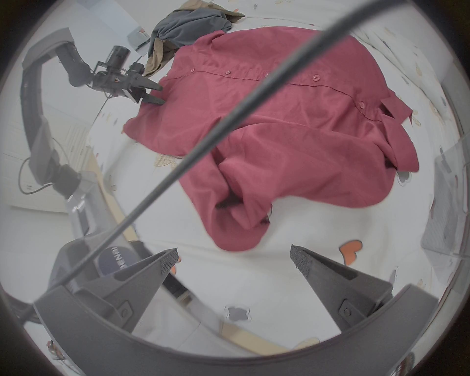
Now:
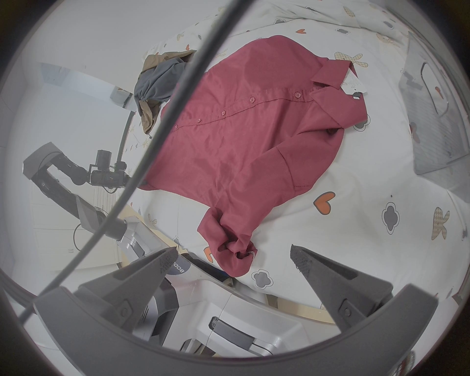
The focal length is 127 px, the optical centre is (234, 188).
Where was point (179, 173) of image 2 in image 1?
[165, 134]
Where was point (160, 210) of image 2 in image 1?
[123, 175]
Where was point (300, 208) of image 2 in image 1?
[325, 246]
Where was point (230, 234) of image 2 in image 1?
moved
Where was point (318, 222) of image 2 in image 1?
hidden
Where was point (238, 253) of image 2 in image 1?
moved
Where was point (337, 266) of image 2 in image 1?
on the gripper
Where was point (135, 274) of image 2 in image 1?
on the gripper
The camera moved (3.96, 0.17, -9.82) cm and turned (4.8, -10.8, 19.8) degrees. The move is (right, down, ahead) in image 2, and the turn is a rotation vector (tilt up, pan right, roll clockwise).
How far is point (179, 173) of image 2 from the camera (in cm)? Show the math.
In image 1: (165, 134)
Lens distortion: too large to triangulate
Depth ≈ 35.1 cm
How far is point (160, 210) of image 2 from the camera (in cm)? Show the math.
In image 1: (123, 175)
Lens distortion: too large to triangulate
Depth ≈ 40.8 cm
